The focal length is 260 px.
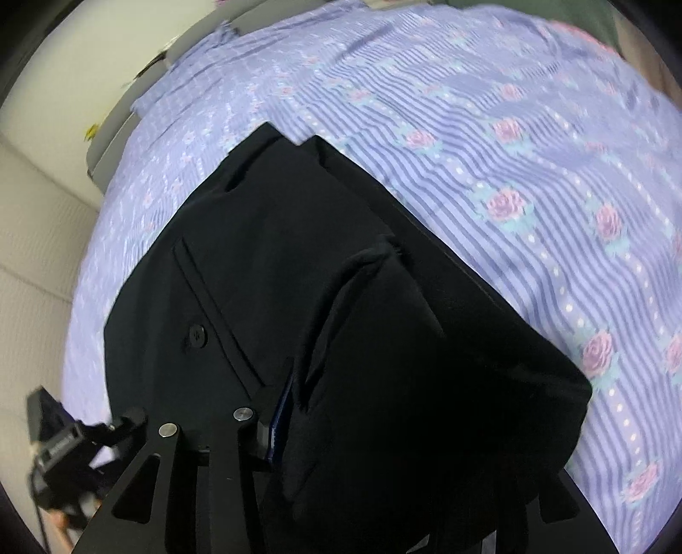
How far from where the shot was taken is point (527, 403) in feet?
0.262

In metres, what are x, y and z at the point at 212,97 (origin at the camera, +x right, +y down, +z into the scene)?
(-0.339, -0.507, 0.480)

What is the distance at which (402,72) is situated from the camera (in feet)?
0.610

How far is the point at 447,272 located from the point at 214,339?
0.134 metres

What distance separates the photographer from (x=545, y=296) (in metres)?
0.095

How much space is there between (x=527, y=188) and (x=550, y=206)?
17 millimetres

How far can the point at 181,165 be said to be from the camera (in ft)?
1.051

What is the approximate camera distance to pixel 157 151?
50.9cm

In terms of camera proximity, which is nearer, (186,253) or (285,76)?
(186,253)

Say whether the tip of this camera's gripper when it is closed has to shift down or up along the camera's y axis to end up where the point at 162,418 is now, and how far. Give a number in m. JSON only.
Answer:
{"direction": "down", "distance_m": 0.057}

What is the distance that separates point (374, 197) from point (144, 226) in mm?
355

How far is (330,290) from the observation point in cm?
11.8

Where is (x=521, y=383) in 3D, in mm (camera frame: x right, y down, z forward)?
(73, 37, 86)

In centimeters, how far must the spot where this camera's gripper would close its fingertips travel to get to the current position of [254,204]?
10.9

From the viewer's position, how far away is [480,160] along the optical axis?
0.433ft

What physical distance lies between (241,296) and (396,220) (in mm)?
94

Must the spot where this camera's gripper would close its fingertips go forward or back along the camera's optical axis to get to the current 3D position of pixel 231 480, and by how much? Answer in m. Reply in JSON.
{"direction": "back", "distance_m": 0.081}

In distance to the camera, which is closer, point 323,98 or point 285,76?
point 323,98

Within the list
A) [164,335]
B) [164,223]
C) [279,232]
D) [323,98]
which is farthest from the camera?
[164,223]

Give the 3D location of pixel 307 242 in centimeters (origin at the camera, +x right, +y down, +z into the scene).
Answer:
(-1.9, -2.6, 13.1)

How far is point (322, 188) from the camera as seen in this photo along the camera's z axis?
0.137 metres

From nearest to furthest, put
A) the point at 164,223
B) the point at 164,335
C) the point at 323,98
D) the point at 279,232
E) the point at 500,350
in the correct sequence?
1. the point at 500,350
2. the point at 279,232
3. the point at 164,335
4. the point at 323,98
5. the point at 164,223

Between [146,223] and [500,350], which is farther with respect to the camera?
[146,223]

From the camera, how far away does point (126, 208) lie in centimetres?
43.8

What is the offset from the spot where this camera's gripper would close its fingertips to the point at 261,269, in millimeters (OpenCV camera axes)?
(-46, -49, 9)

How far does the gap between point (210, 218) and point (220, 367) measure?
0.099 metres

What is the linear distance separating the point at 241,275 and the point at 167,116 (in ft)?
3.862
